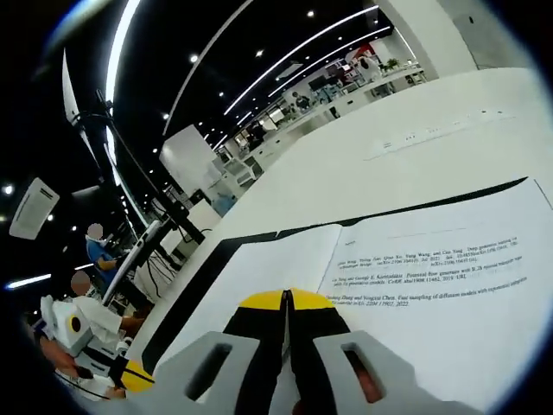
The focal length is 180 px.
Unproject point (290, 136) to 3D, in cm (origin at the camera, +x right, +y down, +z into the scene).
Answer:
(10.1, -106.8, 243.2)

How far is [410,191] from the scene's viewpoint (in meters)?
0.15

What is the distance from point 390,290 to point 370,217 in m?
0.09

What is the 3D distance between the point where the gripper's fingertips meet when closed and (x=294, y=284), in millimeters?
25

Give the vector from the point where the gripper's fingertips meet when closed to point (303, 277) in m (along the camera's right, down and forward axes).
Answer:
(0.013, -0.006, 0.024)

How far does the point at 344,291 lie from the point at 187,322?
9.05 inches

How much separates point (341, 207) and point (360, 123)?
0.40 meters

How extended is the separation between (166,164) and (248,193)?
4.79m

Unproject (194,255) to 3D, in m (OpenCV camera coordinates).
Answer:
(-0.240, 0.118, 0.443)

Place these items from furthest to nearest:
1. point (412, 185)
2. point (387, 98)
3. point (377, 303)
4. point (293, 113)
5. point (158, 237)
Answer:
point (293, 113) → point (387, 98) → point (158, 237) → point (412, 185) → point (377, 303)

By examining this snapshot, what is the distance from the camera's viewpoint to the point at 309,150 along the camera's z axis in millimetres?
568

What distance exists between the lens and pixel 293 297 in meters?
0.10

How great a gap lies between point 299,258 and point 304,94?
5.80 metres

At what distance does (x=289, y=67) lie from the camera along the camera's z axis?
14.882ft

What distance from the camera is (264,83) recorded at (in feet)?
15.56

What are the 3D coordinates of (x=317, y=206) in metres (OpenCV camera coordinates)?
(0.046, -0.008, 0.247)

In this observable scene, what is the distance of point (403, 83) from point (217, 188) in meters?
5.14

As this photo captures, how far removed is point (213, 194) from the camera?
13.187 feet

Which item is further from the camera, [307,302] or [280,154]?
[280,154]

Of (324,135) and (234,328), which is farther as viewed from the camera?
(324,135)

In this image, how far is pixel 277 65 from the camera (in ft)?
12.79

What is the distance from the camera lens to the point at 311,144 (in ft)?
2.03

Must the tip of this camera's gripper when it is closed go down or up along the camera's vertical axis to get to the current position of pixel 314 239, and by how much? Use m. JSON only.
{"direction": "up", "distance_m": 0.034}

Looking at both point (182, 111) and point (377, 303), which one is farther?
point (182, 111)

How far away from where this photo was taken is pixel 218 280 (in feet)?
0.82

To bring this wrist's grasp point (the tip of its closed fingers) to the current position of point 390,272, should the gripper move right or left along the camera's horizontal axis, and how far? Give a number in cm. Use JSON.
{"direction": "right", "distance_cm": 6.4}

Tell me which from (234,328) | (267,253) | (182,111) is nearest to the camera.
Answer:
(234,328)
